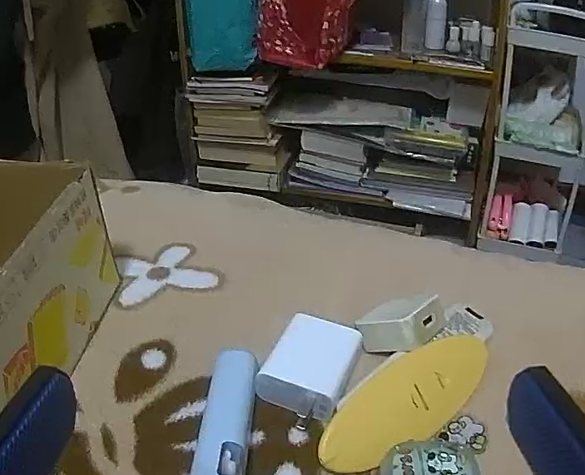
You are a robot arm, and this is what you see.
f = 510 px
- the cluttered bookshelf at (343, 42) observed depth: 965 mm
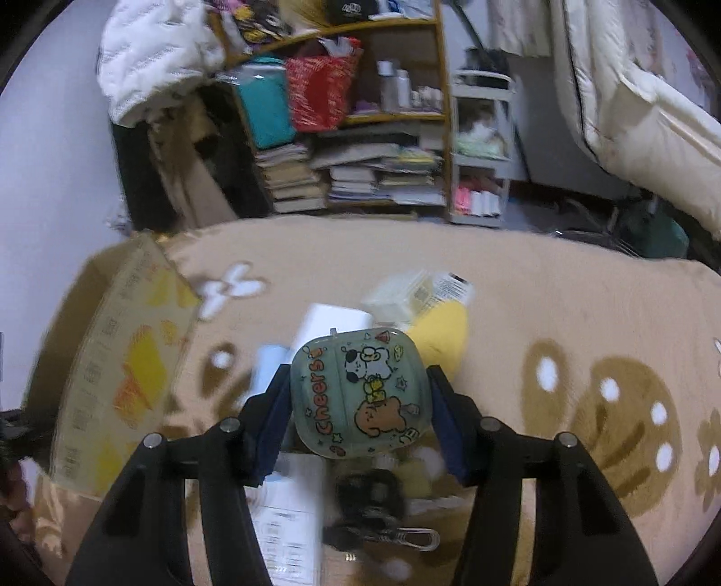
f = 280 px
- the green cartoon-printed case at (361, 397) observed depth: 103 mm
